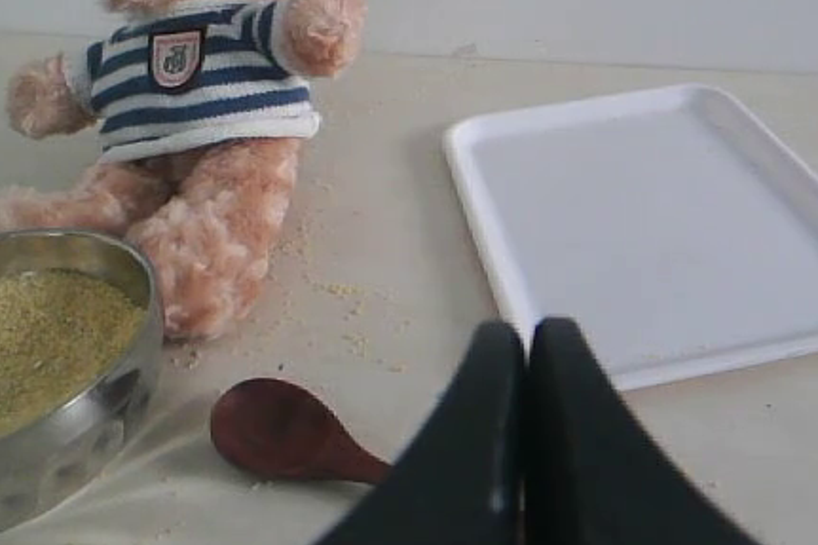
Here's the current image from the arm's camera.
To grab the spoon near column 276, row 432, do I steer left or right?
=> Left.
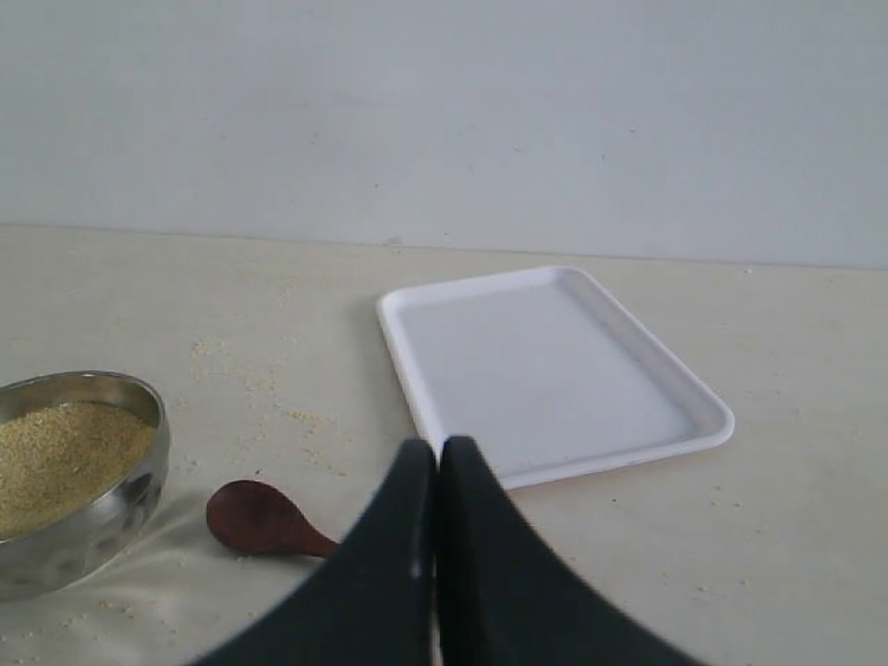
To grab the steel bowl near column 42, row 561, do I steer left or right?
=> Left.
